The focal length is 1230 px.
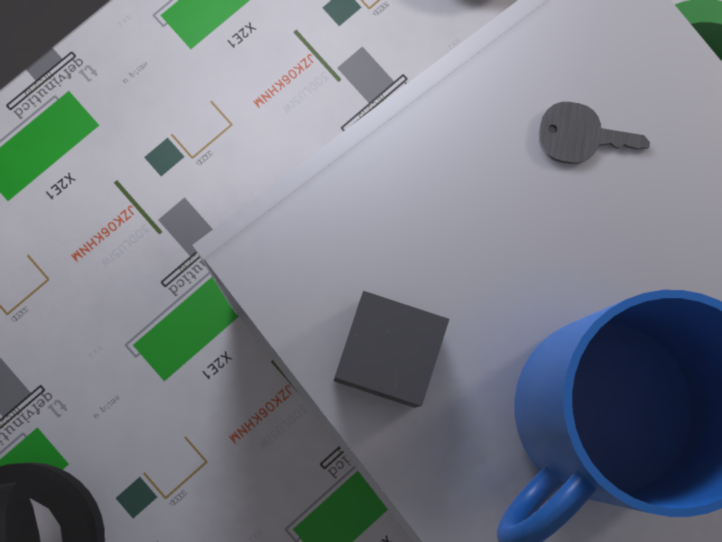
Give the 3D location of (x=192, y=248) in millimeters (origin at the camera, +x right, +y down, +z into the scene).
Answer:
(-108, -14, 788)

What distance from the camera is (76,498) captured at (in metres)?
0.731

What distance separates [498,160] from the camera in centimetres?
54.1

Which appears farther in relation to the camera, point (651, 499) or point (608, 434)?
point (608, 434)

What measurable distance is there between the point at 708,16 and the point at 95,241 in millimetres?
414

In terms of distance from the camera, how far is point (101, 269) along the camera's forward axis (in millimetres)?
784

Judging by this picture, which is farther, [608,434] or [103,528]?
[103,528]

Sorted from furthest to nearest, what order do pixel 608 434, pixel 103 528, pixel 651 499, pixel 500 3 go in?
pixel 500 3
pixel 103 528
pixel 608 434
pixel 651 499

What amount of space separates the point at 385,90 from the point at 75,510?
0.330m

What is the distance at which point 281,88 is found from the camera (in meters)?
0.804

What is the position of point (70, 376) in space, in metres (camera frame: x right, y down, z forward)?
(-0.183, 0.066, 0.774)

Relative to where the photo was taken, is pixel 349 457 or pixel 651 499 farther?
pixel 349 457

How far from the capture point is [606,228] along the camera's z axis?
1.769ft

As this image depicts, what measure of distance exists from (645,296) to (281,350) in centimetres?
16.7

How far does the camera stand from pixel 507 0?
0.819 m

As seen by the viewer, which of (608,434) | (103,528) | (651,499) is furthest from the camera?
(103,528)

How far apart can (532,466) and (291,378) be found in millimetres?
274

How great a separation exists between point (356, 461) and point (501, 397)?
10.04 inches

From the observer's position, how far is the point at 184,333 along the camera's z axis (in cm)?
78.1

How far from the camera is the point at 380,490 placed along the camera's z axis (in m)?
0.764

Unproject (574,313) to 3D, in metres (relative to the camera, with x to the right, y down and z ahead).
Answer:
(0.093, 0.019, 0.534)

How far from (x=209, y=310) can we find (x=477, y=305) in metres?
0.291

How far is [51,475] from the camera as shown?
2.404 ft
